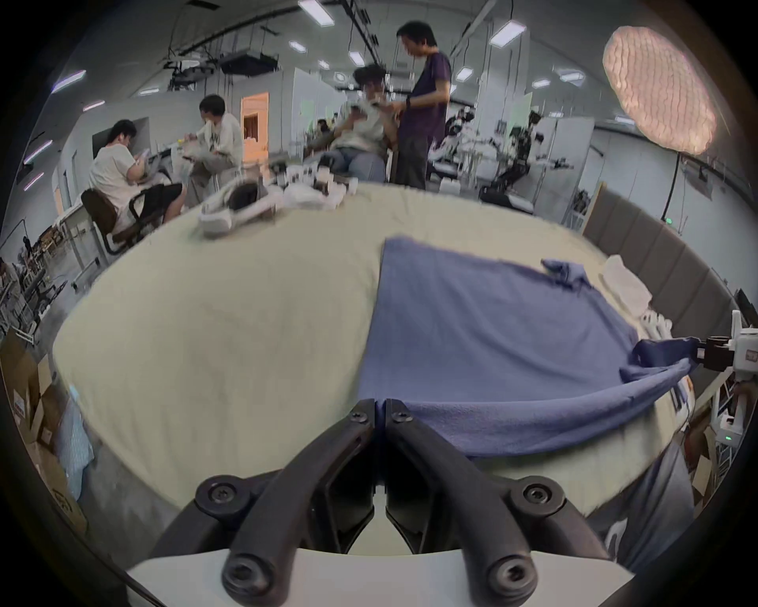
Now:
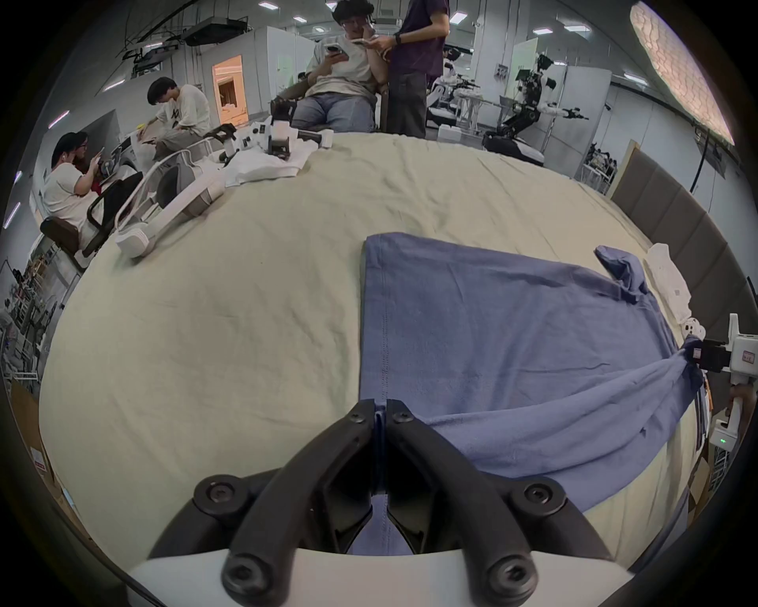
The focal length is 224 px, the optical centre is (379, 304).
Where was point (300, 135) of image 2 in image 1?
[334, 180]
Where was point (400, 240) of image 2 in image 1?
[406, 243]
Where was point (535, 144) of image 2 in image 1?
[527, 195]
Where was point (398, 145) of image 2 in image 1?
[404, 194]
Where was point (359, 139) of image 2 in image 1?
[376, 188]
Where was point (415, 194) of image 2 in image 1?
[413, 225]
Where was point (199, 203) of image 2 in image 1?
[269, 212]
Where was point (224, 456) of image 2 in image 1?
[303, 318]
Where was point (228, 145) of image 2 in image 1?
[280, 177]
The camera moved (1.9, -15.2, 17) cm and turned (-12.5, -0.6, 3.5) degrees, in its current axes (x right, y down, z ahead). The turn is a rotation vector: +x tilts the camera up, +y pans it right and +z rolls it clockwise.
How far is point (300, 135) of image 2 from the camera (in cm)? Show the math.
Match in image 1: (334, 180)
Lens distortion: too large to triangulate
Depth by eye ≈ 47.1 cm
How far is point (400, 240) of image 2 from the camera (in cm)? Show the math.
Match in image 1: (406, 243)
Lens distortion: small
Without the rotation = (406, 243) rotated by (12.5, 0.6, -3.5) degrees = (405, 184)
Parallax in y = 184 - 240 = -56 px
Pixels from centre = 184 - 304 = -120 px
Depth = (focal length * move down - pixels from centre * move ahead) / parallax = (224 * (-15.2) - (-120) * 17) / (-56) = (-3404.8 - (-2040)) / (-56) = -1364.8 / (-56) = 24.4 cm
